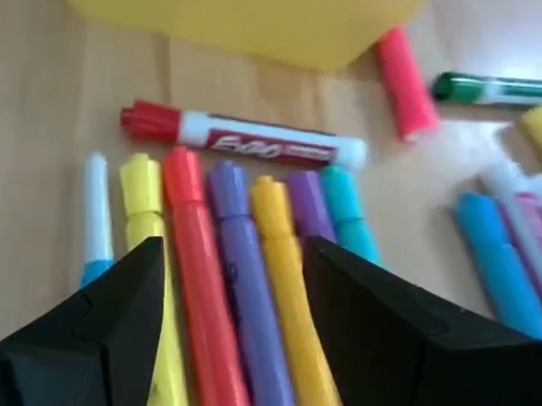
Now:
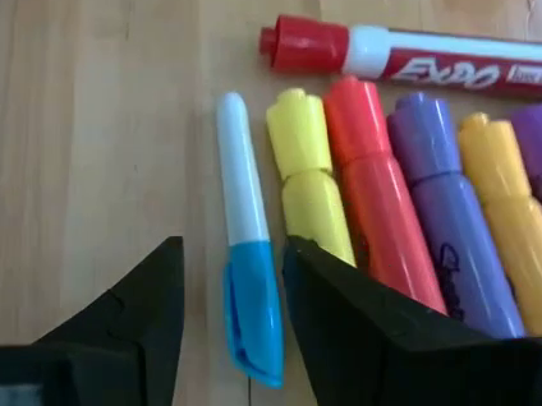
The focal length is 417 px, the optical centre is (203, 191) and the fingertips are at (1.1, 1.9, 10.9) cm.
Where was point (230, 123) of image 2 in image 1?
[92, 175]
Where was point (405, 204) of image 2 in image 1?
[208, 236]
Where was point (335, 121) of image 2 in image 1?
[167, 178]
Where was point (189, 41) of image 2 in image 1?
[72, 112]
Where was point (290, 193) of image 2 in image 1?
[131, 227]
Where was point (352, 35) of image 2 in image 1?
[184, 117]
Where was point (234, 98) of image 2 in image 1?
[98, 156]
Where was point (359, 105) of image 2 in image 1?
[184, 167]
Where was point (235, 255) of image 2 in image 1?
[87, 271]
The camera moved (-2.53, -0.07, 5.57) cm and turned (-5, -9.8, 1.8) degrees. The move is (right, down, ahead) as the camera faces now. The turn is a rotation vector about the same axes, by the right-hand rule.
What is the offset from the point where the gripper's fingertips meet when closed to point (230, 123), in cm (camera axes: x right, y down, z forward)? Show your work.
Match in image 1: (92, 175)
Lens distortion: small
Without the rotation = (92, 175) rotated by (5, 9.8, -1.8) degrees = (164, 142)
Shift in x = 164 − 230 = -66 px
Pixels from centre = 164 − 203 = -39 px
Depth = (focal length × move right − pixels from centre × move ahead) ÷ shift = (417 × (-2.53) − (-39) × 5.57) ÷ (-66) = (-1055.01 − (-217.23)) ÷ (-66) = -837.78 ÷ (-66) = 12.7 cm
Right of the camera = (x − centre x) × depth ÷ focal length = (230 − 203) × 12.7 ÷ 417 = 0.8 cm
Down from the camera = (y − centre y) × depth ÷ focal length = (123 − 191) × 12.7 ÷ 417 = -2.1 cm
Offset = (right, down, depth) − fingertips = (0.8, -2.1, 12.7) − (1.1, 1.9, 10.9) = (-0.3, -4.0, 1.8) cm
Is that point where the fingertips would close? no
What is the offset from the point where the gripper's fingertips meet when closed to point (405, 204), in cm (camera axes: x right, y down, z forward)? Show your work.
Match in image 1: (208, 236)
Lens distortion: small
Without the rotation = (208, 236) rotated by (5, 9.8, -1.8) degrees = (281, 198)
Shift in x = 281 − 405 = -124 px
Pixels from centre = 281 − 203 = 78 px
Depth = (focal length × move right − pixels from centre × move ahead) ÷ shift = (417 × (-2.53) − 78 × 5.57) ÷ (-124) = (-1055.01 − 434.46) ÷ (-124) = -1489.47 ÷ (-124) = 12.0 cm
Right of the camera = (x − centre x) × depth ÷ focal length = (405 − 203) × 12.0 ÷ 417 = 5.8 cm
Down from the camera = (y − centre y) × depth ÷ focal length = (204 − 191) × 12.0 ÷ 417 = 0.4 cm
Offset = (right, down, depth) − fingertips = (5.8, 0.4, 12.0) − (1.1, 1.9, 10.9) = (4.7, -1.5, 1.1) cm
Is that point where the fingertips would close? no
